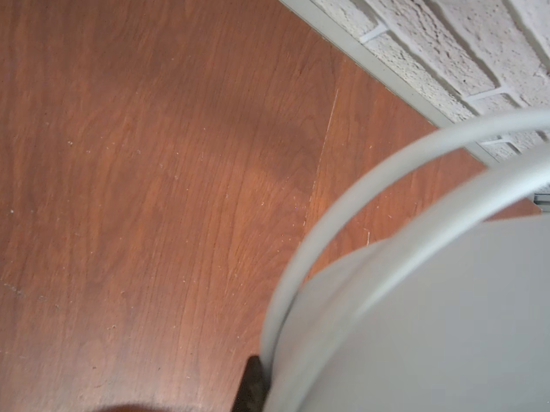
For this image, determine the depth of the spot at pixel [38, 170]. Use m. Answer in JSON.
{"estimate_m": 0.182}
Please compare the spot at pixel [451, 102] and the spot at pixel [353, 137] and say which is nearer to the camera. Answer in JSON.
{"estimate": "spot at pixel [353, 137]"}
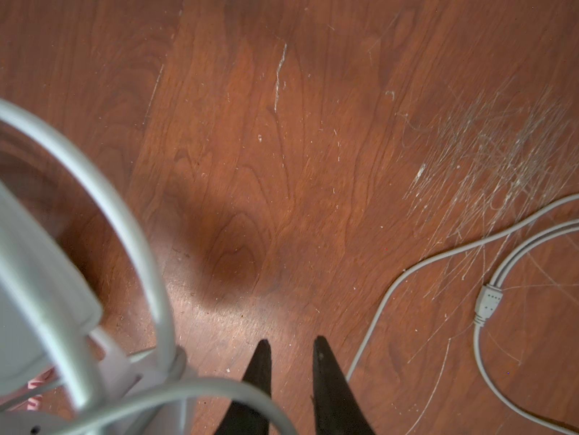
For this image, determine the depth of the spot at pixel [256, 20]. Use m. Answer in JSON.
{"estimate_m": 0.205}
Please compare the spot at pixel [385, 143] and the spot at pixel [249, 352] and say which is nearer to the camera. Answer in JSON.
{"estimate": "spot at pixel [385, 143]"}
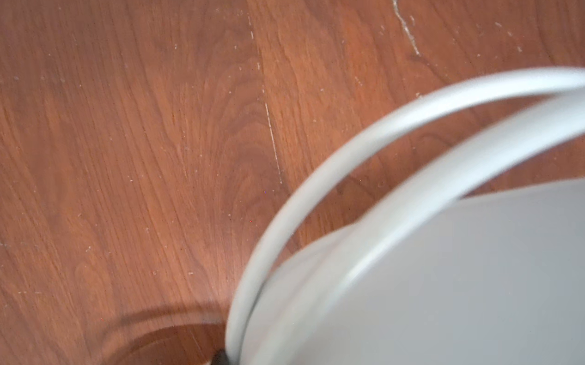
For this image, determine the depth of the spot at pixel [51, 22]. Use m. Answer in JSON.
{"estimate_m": 0.180}
